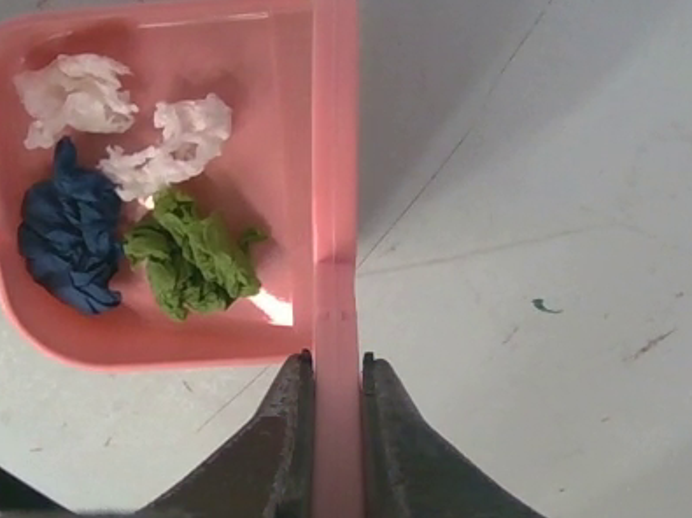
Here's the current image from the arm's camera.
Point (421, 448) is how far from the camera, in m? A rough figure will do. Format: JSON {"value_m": 0.09}
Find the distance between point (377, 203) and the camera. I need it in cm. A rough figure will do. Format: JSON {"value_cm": 29}
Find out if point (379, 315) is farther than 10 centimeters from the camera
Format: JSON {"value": true}
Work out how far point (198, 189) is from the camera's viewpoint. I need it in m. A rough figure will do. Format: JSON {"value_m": 0.29}
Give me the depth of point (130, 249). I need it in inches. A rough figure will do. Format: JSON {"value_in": 11}
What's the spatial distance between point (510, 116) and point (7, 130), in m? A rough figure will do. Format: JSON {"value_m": 0.18}
